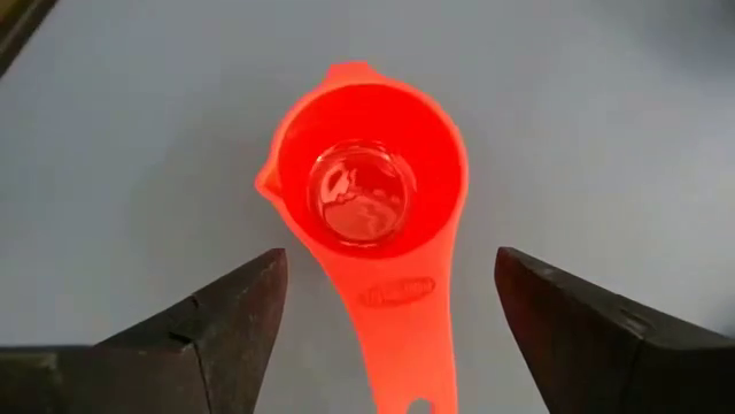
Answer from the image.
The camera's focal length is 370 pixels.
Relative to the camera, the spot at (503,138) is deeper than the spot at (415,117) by 1.9 inches.
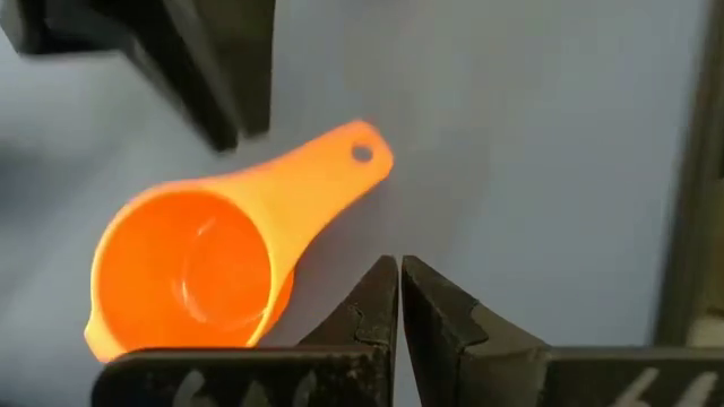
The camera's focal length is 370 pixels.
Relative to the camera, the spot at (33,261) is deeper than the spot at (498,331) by 5.2 inches.
